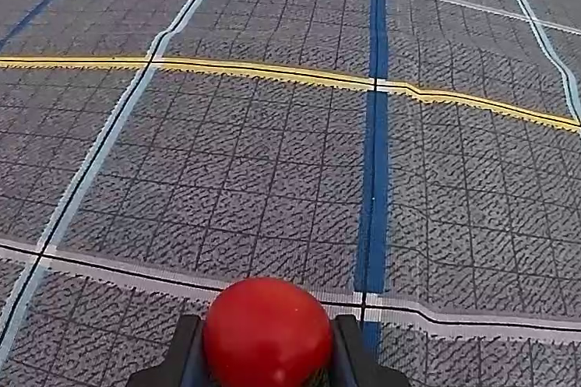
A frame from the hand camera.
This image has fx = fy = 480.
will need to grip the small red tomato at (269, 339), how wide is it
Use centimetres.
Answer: 3.1 cm
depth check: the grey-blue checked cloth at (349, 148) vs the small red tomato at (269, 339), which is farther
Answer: the grey-blue checked cloth
